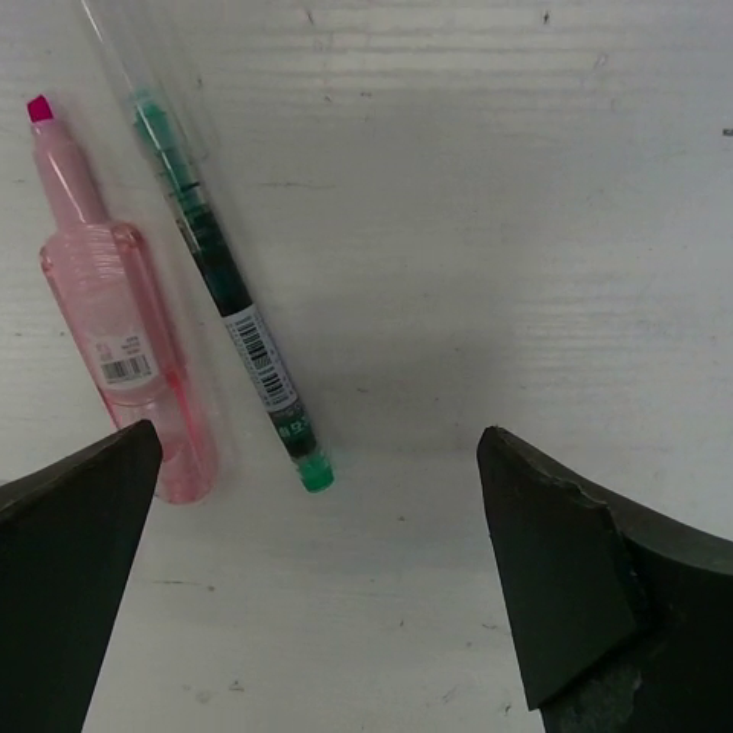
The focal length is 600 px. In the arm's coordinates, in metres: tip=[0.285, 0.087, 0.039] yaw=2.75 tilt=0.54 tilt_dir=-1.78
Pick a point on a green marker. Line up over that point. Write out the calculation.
Green marker: pixel (130, 75)
Spot straight below the gripper: (331, 400)
Error right in the image ≈ -0.048 m
Error up in the image ≈ 0.086 m
Image right, in the arm's axes = (cos(yaw), sin(yaw)) = (cos(2.75), sin(2.75)) = (-0.924, 0.382)
Image up, in the arm's axes = (-sin(yaw), cos(yaw)) = (-0.382, -0.924)
Move = error right × image right + error up × image up = -0.048 × (-0.924, 0.382) + 0.086 × (-0.382, -0.924) = (0.012, -0.098) m
Target = tip + move = (0.285, 0.087) + (0.012, -0.098) = (0.297, -0.011) m
Length of the move = √(0.012² + (-0.098)²) = 0.099 m
Lined up already (within 0.02 m)? 0.099 ≥ 0.02, so no
